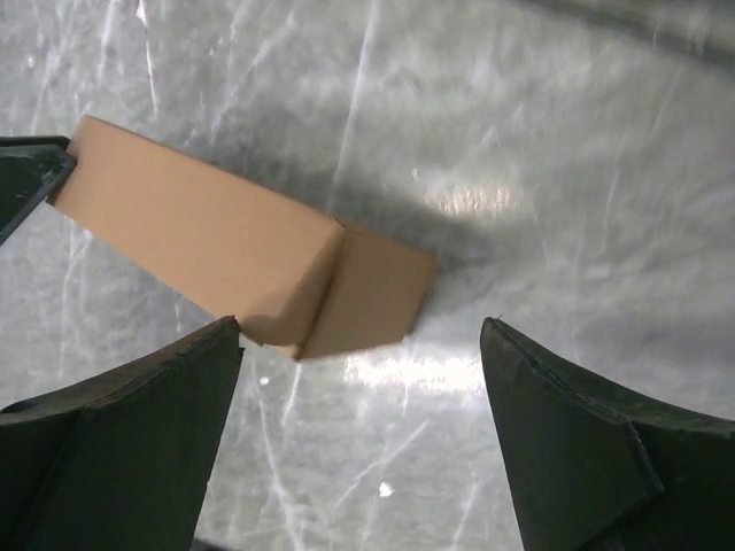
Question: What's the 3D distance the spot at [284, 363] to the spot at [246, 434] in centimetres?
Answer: 6.8cm

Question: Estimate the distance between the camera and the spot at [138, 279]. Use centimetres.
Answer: 37.0cm

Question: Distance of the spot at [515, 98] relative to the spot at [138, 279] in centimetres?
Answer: 31.8cm

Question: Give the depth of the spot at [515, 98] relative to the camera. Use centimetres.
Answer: 20.9cm

